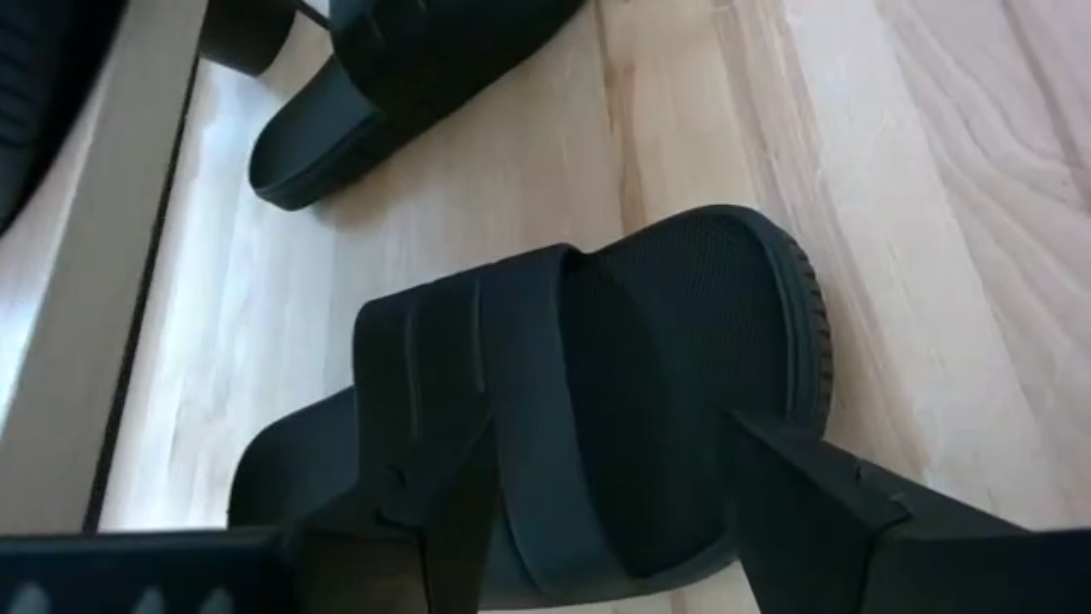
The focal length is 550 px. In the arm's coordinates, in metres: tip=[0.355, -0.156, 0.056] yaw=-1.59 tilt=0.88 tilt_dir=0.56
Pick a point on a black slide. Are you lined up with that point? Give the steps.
Black slide: pixel (631, 340)
Where the gripper would land if it went straight down: (673, 431)
Offset right in the picture ≈ -0.008 m
Offset up in the picture ≈ 0.025 m
Picture right, in the arm's axes = (cos(yaw), sin(yaw)) = (cos(-1.59), sin(-1.59)) = (-0.019, -1.000)
Picture up, in the arm's axes = (-sin(yaw), cos(yaw)) = (1.000, -0.019)
Move = offset right × picture right + offset up × picture up = -0.008 × (-0.019, -1.000) + 0.025 × (1.000, -0.019) = (0.025, 0.008) m
Target = tip + move = (0.355, -0.156) + (0.025, 0.008) = (0.380, -0.148) m
Length of the move = √(0.025² + 0.008²) = 0.026 m
Lined up (within 0.02 m)? 0.026 ≥ 0.02, so no
